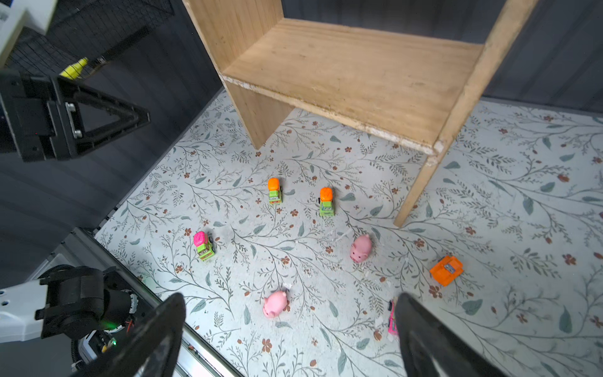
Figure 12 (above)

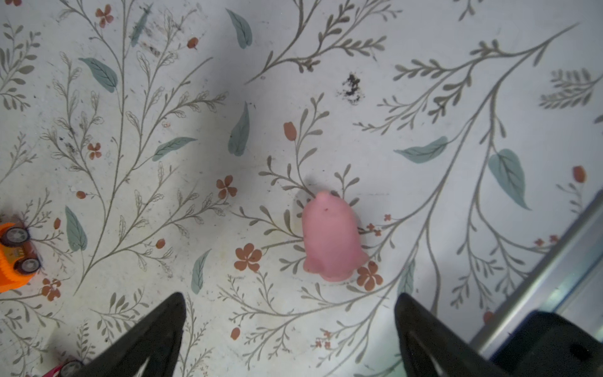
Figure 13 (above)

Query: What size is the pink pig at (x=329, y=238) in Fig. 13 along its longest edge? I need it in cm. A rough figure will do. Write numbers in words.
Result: five centimetres
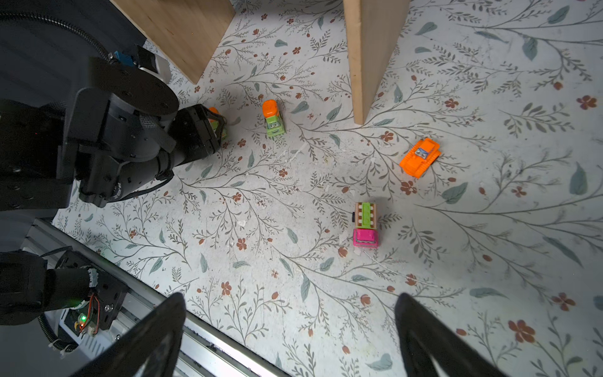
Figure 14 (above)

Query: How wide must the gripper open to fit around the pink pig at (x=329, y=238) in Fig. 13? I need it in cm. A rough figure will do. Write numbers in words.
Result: three centimetres
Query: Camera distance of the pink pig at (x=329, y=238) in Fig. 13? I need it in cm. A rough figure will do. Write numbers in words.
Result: eleven centimetres
